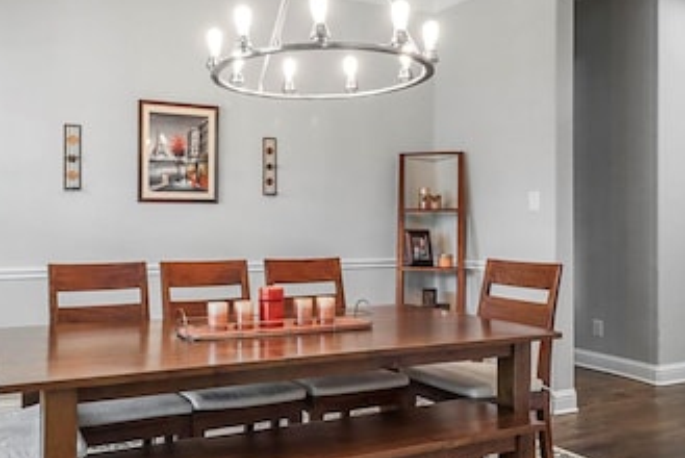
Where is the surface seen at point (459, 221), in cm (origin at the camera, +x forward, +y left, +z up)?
(466, -76, 5)

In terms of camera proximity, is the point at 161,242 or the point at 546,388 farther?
the point at 161,242

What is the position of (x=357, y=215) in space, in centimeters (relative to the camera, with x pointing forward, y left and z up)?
(469, -8, 9)

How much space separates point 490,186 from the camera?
15.1 feet

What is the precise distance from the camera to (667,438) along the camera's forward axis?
3.79 meters

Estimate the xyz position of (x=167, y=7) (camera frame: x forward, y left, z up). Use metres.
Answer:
(3.97, 1.06, 1.34)

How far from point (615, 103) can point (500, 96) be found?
1.32m

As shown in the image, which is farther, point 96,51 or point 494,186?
point 494,186

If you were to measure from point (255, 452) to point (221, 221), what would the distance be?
230 centimetres

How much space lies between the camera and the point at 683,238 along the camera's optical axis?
5169 mm

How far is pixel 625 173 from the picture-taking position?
5.29 m

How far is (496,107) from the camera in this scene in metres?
4.56

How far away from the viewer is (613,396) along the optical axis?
4636 mm

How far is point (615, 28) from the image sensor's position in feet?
17.5

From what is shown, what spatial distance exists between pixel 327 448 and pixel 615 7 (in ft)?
14.7

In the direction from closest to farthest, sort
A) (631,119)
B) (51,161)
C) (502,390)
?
(502,390)
(51,161)
(631,119)

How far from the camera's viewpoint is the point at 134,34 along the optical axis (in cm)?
386

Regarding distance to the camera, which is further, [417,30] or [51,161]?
[417,30]

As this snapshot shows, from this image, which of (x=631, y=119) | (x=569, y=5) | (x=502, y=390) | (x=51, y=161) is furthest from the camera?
(x=631, y=119)

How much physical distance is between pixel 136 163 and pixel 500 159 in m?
2.32

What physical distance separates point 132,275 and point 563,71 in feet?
9.28

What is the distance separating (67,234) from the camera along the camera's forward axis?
12.0ft

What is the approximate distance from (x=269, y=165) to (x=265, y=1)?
1052 mm
